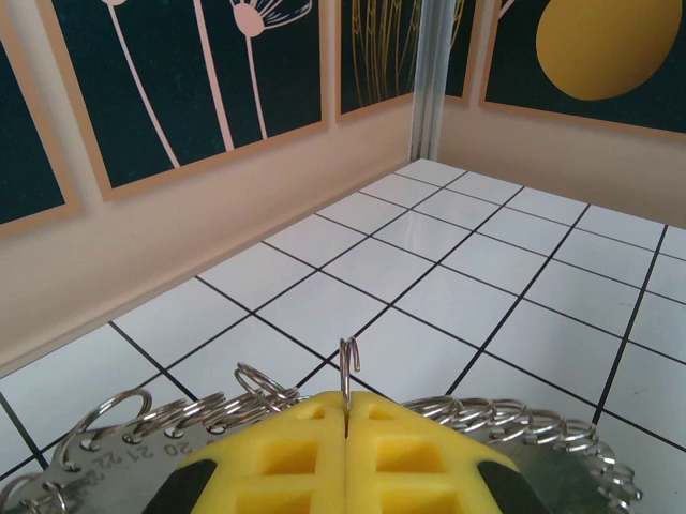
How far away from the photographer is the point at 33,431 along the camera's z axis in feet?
1.038

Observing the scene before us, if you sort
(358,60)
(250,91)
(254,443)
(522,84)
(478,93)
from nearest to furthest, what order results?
(254,443)
(250,91)
(358,60)
(522,84)
(478,93)

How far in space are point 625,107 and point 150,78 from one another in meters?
0.637

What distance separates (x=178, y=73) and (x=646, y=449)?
1.705 ft

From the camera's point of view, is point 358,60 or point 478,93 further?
point 478,93

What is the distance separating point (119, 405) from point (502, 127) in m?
0.702

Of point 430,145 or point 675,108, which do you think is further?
point 430,145

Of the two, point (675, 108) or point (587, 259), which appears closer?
point (587, 259)

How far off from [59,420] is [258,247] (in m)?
0.276

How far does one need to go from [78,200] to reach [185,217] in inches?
4.63

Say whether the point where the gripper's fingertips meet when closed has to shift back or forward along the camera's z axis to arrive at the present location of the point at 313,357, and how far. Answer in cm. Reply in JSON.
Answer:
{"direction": "forward", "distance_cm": 28.7}

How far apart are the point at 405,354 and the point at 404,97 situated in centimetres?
53.4

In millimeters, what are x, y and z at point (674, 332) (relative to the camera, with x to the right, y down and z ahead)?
(324, 71, 407)

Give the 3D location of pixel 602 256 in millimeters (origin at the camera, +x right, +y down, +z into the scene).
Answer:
(324, -4, 521)

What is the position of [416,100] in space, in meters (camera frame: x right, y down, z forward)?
(0.140, -0.295, 0.783)

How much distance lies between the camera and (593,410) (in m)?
0.332

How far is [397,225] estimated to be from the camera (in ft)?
1.916

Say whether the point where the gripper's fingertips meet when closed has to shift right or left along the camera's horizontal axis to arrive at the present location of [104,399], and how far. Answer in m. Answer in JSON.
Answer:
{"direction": "left", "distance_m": 0.192}

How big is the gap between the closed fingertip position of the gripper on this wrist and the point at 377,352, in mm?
297

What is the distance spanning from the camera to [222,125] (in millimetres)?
486

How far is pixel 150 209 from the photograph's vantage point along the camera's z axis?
45.3 cm

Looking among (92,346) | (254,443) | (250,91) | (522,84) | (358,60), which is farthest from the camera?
(522,84)

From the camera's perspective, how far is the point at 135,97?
40.1cm

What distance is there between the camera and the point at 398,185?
0.696 m

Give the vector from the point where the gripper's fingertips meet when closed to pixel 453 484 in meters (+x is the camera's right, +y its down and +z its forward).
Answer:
(0.014, -0.003, -0.035)

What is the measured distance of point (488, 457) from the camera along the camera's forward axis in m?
0.065

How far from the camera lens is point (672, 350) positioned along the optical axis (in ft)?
1.270
